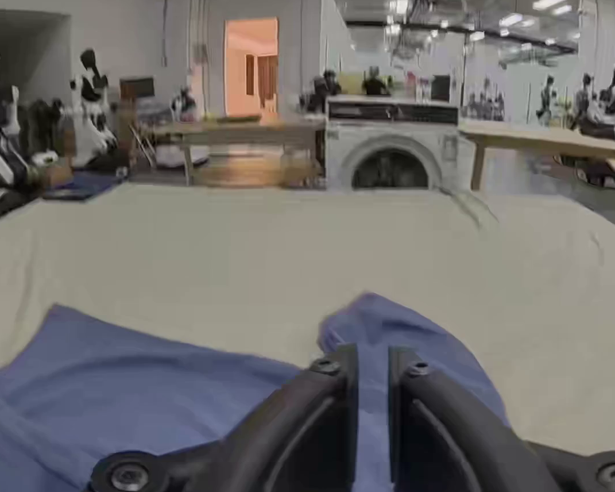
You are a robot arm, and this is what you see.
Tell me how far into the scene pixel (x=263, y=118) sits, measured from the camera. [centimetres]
~169.9 cm.

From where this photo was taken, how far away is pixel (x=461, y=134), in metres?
~1.235 m.

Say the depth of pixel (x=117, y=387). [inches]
~13.4 in.

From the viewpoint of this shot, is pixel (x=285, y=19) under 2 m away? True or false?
False.

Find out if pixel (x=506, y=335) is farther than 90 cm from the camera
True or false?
False.

